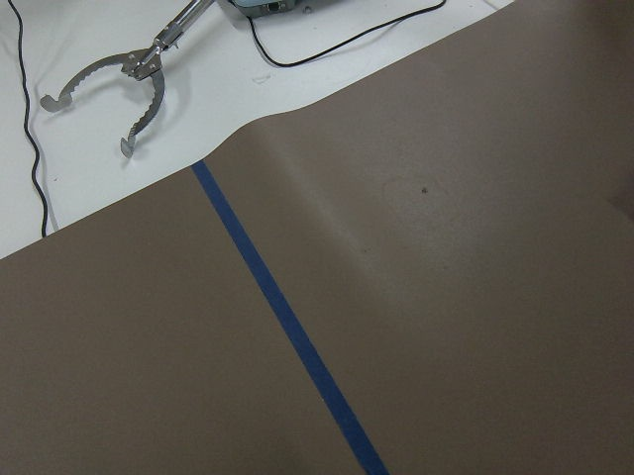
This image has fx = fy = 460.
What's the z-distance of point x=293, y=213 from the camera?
~12.2 inches

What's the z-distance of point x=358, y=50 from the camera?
~21.5 inches

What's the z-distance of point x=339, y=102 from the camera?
~14.2 inches

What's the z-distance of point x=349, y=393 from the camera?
~9.8 inches

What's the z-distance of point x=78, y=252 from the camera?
~12.4 inches

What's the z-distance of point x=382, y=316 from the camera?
~10.5 inches

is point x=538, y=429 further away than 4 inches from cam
yes

